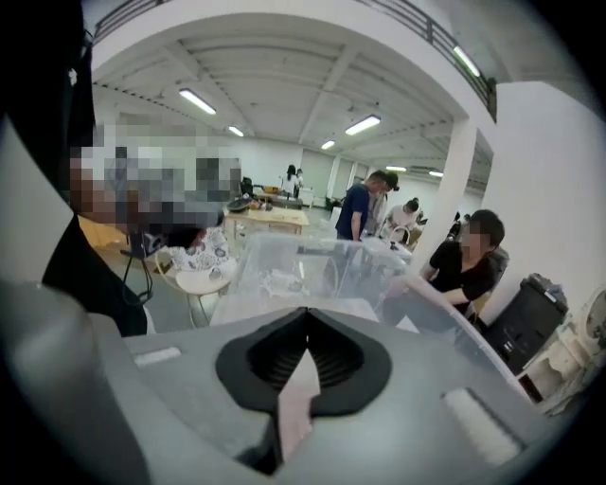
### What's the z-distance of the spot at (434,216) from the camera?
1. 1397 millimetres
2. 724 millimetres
1.

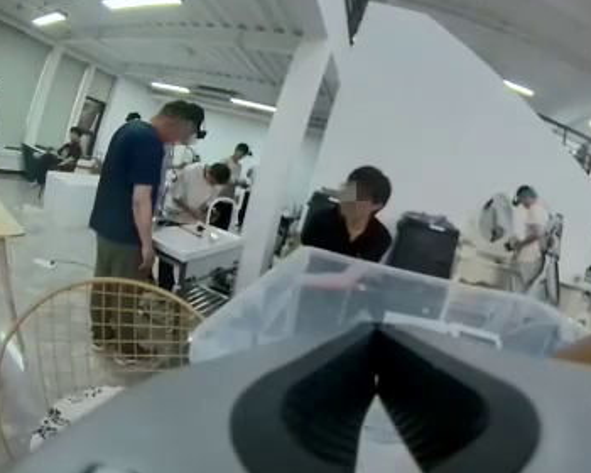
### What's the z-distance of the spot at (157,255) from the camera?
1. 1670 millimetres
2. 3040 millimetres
1.

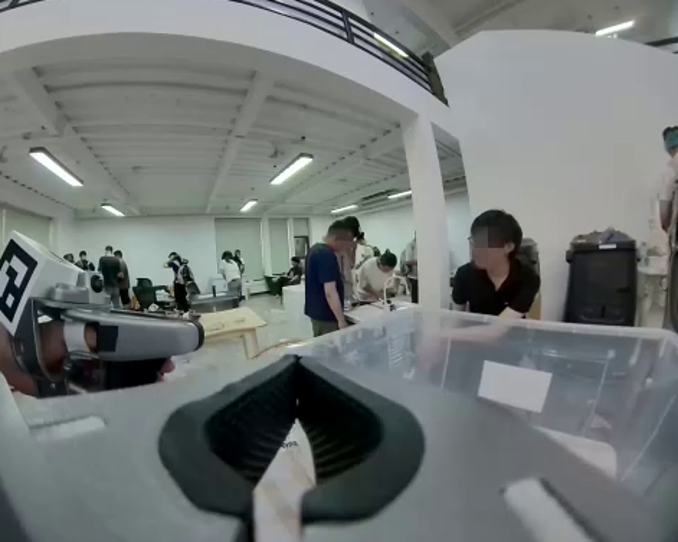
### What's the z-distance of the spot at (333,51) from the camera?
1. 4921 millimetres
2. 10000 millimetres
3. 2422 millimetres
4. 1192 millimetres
4.

